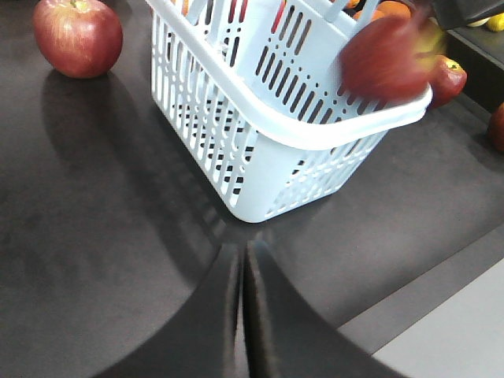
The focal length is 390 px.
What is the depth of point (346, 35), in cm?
41.4
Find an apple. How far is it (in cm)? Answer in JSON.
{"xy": [77, 31], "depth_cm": 41.9}
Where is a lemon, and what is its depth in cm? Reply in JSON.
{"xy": [494, 24], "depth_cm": 82.3}
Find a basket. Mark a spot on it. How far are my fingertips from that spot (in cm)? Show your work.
Where the fingertips would meet: pixel (241, 272), depth ≈ 12.0 cm
Basket: pixel (247, 90), depth ≈ 27.6 cm
Forward = object depth - fingertip depth = 27.6 - 12.0 = 15.6 cm
Right of the fingertips ≈ 0.5 cm
Down from the fingertips ≈ -9.0 cm
Total distance = sqrt(forward^2 + right^2 + down^2) = sqrt(15.6^2 + 0.5^2 + (-9.0)^2) = 18.0 cm
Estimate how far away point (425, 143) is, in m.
0.572
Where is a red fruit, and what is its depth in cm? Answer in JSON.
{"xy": [496, 125], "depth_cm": 58.7}
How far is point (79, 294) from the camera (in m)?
0.302
